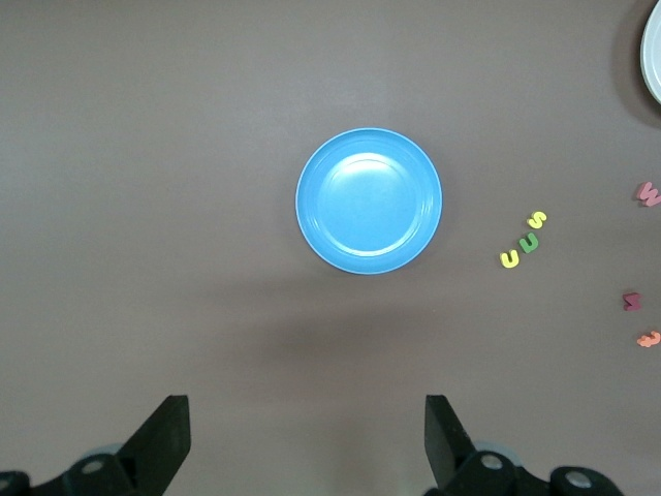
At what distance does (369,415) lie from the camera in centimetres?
61.7

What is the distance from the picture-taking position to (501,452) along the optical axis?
629 millimetres

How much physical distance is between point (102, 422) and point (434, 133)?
25.88 inches

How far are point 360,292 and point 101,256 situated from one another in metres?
0.378

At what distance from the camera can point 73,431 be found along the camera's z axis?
616 mm

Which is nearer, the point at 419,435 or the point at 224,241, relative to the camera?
the point at 224,241

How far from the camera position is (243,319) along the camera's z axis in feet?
1.938

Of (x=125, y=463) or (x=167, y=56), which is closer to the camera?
(x=125, y=463)

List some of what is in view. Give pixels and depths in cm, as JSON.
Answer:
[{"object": "olive arch", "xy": [528, 243], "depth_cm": 57.5}, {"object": "yellow arch", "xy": [509, 258], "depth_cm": 58.0}, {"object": "blue plate", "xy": [369, 202], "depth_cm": 55.9}]

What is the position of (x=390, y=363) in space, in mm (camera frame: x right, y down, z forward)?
(86, 167, 604)

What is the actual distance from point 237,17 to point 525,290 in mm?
555

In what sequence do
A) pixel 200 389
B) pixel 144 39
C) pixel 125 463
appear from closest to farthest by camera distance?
pixel 125 463, pixel 144 39, pixel 200 389

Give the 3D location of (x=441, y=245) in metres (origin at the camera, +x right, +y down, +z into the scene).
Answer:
(0.155, -0.010, 0.577)

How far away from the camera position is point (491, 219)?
572 mm

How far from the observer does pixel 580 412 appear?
0.621 metres

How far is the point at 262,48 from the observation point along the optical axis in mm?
530

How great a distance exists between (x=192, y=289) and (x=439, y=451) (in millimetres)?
513

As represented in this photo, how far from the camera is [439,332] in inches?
23.50
